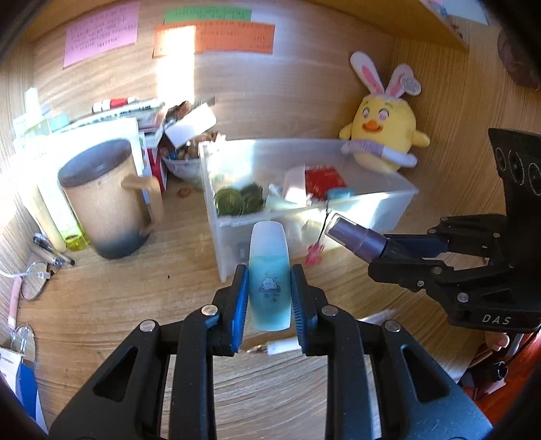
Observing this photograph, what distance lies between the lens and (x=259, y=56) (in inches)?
11.31

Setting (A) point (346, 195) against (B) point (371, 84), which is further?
(B) point (371, 84)

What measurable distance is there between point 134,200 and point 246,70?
0.949 feet

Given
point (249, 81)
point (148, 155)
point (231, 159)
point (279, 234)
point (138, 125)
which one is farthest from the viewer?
point (249, 81)

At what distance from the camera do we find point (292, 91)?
1.162 feet

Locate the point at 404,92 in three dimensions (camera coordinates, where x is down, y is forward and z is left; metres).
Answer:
(-0.299, 0.349, -0.320)

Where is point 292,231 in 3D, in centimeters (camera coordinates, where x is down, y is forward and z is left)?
(1.1, 18.3, -2.0)

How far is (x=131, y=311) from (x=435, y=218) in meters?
0.49

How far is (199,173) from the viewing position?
0.938 ft

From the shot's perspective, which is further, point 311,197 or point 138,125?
point 311,197

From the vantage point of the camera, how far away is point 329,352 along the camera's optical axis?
0.06 m

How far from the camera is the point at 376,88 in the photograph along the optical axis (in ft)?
1.15

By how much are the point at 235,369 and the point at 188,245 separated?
0.14 metres

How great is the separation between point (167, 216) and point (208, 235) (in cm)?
7.1

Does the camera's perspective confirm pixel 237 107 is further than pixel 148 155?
Yes

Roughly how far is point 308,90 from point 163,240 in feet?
1.25

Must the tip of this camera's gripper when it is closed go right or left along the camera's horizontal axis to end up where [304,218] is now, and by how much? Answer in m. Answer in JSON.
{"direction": "right", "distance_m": 0.029}

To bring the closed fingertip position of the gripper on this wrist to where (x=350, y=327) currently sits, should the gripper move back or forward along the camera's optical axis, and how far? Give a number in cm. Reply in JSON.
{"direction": "back", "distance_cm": 6.5}

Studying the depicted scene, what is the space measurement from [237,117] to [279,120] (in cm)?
8.7

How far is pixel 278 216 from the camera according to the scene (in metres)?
0.16

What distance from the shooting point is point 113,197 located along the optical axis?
150mm

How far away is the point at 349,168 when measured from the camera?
0.35 meters

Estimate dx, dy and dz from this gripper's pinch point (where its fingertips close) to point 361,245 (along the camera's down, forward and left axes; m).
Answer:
(-0.016, 0.005, -0.064)

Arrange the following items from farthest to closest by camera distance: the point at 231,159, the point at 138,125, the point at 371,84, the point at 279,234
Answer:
the point at 371,84
the point at 231,159
the point at 138,125
the point at 279,234

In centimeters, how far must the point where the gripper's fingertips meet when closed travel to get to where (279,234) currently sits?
2.6

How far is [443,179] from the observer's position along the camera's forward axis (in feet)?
1.08

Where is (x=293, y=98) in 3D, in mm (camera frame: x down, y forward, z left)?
(-241, 366, -47)
